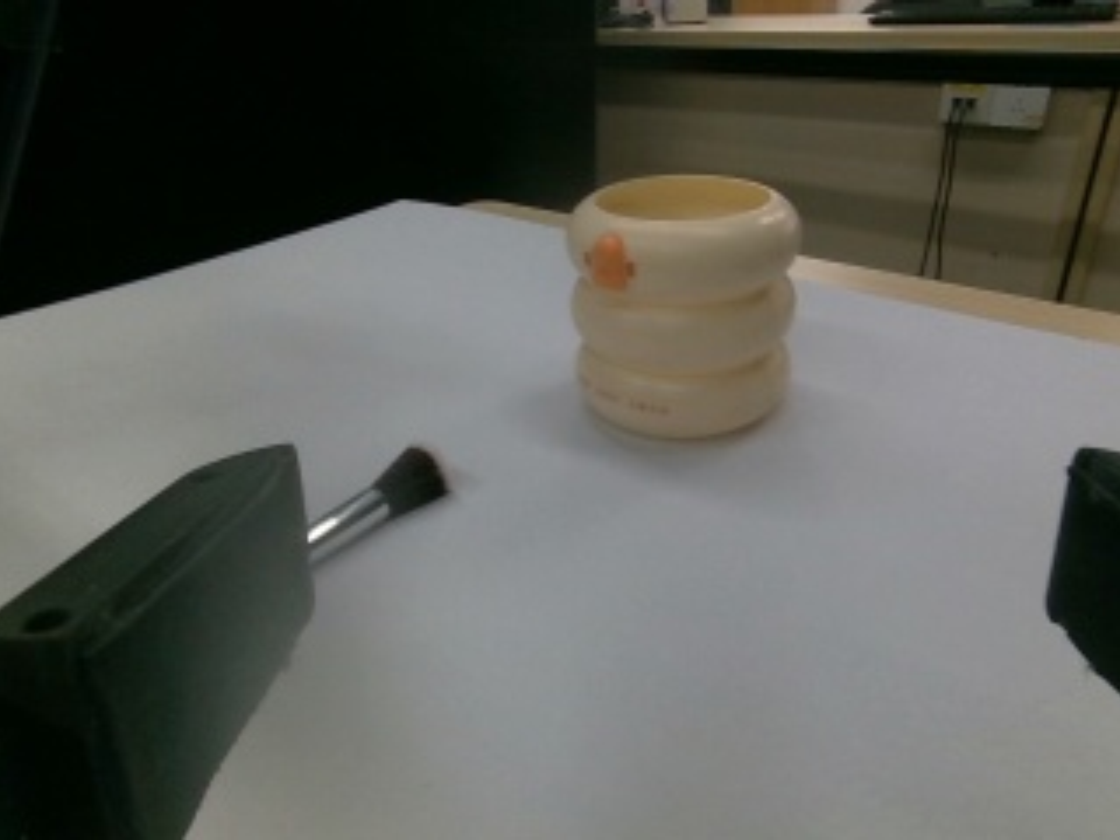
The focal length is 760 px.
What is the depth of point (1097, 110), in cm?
127.1
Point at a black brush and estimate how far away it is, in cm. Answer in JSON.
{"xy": [411, 481], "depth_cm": 30.6}
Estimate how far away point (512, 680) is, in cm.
23.4
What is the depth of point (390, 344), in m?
0.451
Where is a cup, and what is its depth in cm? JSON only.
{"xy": [684, 239], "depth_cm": 29.6}
